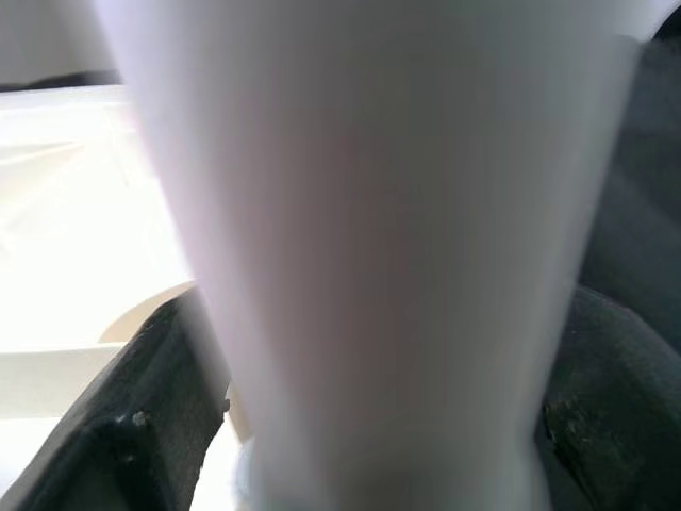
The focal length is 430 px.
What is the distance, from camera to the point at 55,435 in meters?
0.06

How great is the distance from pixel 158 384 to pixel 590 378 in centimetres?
6.6

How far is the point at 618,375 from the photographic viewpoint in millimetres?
64

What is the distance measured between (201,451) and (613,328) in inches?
2.75

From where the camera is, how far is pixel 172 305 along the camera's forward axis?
0.243ft

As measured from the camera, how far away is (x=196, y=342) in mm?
72

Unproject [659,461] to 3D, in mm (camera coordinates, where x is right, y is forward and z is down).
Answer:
(41, 56, 27)

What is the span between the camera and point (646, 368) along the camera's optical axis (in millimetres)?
61

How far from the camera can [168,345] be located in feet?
0.22

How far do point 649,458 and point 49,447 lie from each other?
8.2 centimetres

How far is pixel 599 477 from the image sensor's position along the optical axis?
0.07 metres

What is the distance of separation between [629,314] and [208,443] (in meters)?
0.07

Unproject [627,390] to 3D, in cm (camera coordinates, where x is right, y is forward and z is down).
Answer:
(4.1, 6.2, 2.0)

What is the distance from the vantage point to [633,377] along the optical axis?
62 millimetres

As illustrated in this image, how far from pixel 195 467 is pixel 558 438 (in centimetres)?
6.1

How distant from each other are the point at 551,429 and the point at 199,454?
0.197ft

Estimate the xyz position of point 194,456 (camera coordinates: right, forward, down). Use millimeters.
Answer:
(-24, 70, 33)

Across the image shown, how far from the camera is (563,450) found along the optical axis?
71 mm
